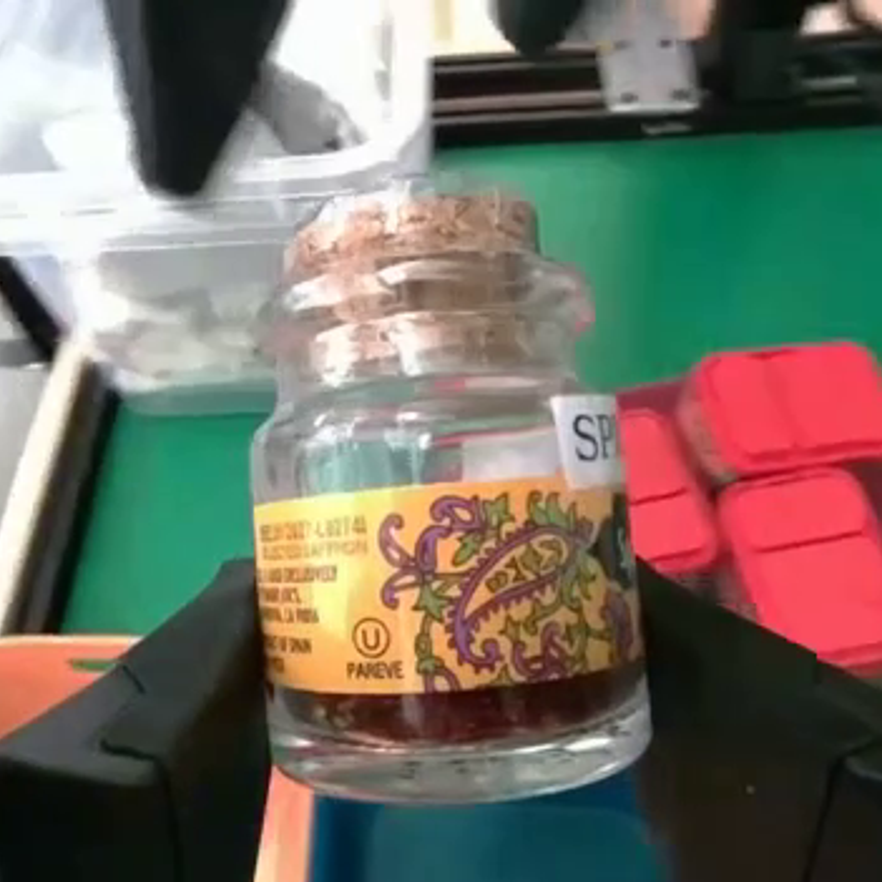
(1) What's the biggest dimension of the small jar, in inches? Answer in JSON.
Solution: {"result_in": 2.5}
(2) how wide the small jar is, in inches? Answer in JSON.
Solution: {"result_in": 1.5}
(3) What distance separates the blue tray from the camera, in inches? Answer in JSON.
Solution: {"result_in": 12.5}
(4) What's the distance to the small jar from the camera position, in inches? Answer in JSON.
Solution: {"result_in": 3.0}
